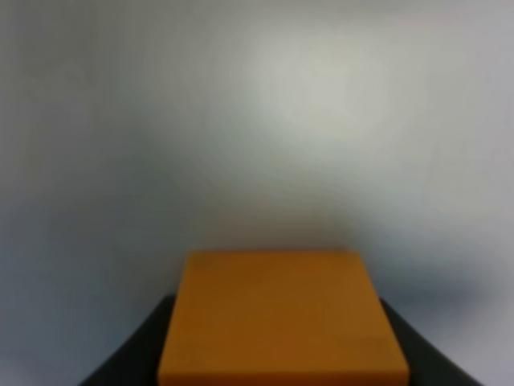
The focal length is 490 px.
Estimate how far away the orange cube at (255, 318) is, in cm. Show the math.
True size ≈ 4.3 cm
Opposite edges: (171, 318), (386, 318)
Size in pixels = 386 - 171 = 215 px
Distance = focal length · true size / size in pixels = 490 · 4.3 / 215 = 9.8 cm
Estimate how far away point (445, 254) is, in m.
0.124
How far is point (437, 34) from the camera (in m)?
0.103
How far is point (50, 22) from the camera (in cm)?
9.7
